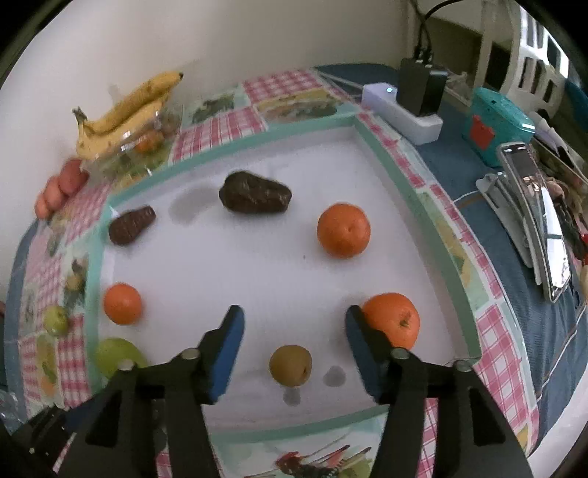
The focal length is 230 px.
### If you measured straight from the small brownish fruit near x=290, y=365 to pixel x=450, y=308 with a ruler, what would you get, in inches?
4.4 in

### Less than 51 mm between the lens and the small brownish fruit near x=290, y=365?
No

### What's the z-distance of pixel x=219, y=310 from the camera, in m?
0.153 m

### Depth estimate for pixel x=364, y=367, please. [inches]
3.2 in

